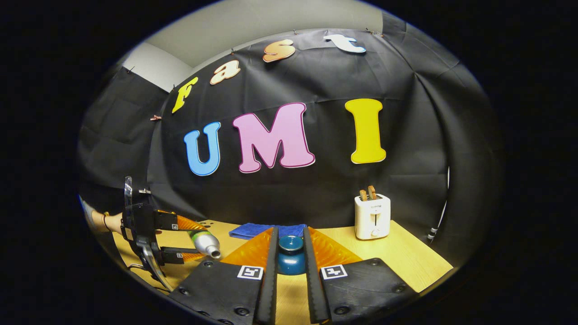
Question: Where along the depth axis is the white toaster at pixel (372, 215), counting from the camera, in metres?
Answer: 0.420 m

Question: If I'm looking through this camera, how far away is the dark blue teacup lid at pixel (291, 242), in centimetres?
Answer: 10.8 cm

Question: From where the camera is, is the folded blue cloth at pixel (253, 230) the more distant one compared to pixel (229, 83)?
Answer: No

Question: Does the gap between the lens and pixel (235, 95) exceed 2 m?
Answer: No

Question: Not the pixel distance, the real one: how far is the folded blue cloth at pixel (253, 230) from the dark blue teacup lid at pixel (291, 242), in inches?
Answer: 26.4 in

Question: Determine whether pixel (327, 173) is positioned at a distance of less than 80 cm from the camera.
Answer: Yes

